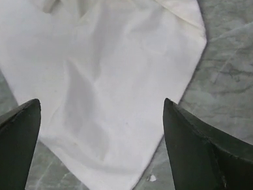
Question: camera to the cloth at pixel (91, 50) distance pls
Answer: 29.9 cm

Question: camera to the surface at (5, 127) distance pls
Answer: 10.1 cm

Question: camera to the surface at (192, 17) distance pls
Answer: 26.2 cm

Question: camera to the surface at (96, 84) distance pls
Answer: 30.0 cm

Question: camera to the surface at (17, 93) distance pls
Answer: 33.5 cm

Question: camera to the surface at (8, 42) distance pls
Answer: 33.4 cm

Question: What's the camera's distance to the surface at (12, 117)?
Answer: 11.2 cm

